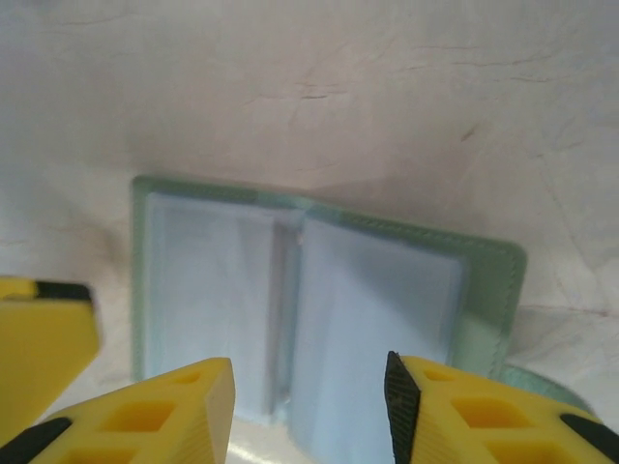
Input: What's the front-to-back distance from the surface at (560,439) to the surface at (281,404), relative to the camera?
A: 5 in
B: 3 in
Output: A
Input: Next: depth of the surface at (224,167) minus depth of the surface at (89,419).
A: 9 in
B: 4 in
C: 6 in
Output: B
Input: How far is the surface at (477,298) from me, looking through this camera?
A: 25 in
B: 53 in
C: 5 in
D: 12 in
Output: C
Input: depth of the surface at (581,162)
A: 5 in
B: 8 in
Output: A
